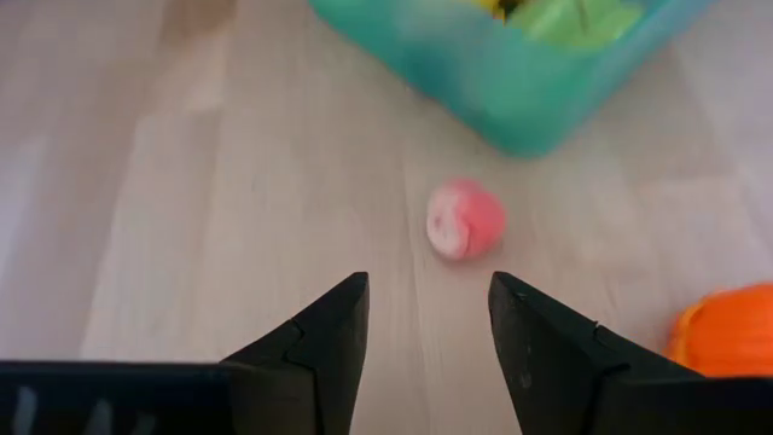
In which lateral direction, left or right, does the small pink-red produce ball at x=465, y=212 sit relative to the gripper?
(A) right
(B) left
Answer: (A)
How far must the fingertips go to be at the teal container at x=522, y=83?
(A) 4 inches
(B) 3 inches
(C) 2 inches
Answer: (B)
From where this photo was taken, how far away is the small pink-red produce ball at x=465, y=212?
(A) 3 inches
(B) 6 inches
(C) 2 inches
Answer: (B)
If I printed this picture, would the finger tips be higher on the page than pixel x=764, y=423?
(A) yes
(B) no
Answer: (A)
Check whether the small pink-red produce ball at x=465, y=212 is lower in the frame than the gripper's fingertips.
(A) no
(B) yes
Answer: (A)
